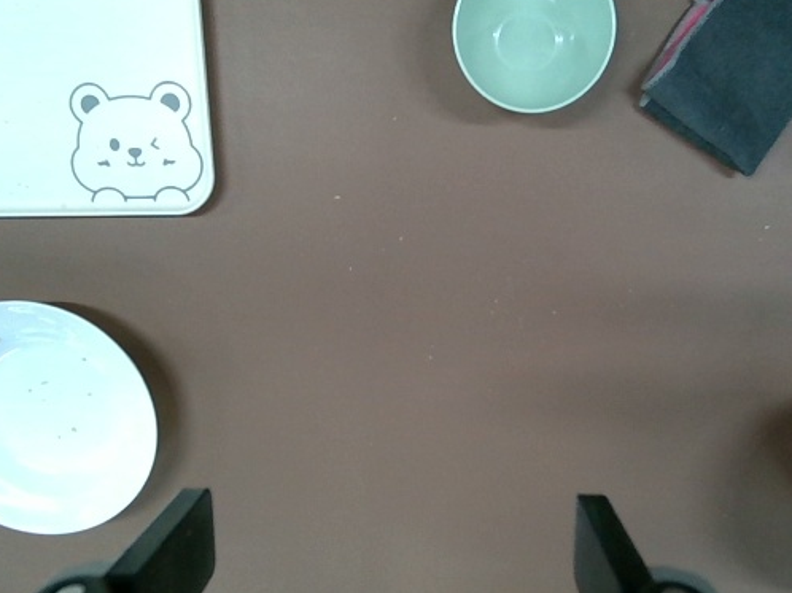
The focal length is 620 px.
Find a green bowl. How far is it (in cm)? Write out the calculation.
Position in the image: (536, 11)
Endpoints: (454, 27), (614, 27)
Size in the image = 614 - 454 = 160 px
Real size ≈ 12.0 cm
Depth = focal length * real size / size in the image = 620 * 12.0 / 160 = 46.5 cm
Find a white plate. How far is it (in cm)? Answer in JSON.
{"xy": [42, 420], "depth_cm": 57.8}
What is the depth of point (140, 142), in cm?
52.6
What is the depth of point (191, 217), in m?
0.541
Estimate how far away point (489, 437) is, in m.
0.576
